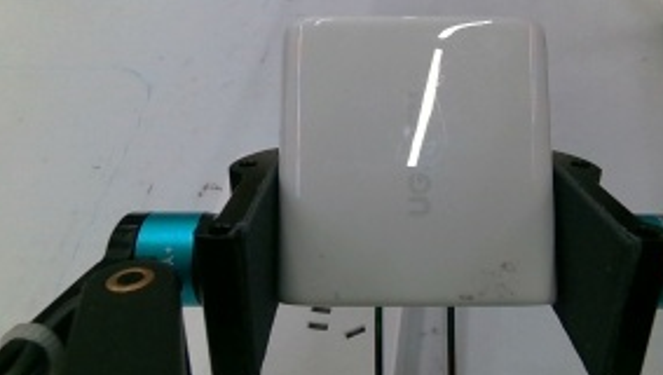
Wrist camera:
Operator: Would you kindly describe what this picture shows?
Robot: A black gripper with metallic blue parts holds a glossy white, rounded-square object above a pale surface with a few small dark bits on it.
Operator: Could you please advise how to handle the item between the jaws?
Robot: Grip it evenly on its two flat sides with moderate force, as its glossy surface may be slippery.
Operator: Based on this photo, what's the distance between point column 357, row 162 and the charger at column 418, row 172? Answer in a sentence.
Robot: It comes to 1.1 centimeters.
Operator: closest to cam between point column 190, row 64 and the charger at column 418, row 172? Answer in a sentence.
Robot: I'd say the charger at column 418, row 172.
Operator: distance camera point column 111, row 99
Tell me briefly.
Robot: 32.8 centimeters or so.
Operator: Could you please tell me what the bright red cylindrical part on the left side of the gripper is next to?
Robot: It's teal blue, not red, and sits next to black gripper parts.
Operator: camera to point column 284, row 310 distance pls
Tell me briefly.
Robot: Looks like 19.3 centimeters.
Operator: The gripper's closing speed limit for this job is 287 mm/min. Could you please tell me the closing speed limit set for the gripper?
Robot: 287 mm/min
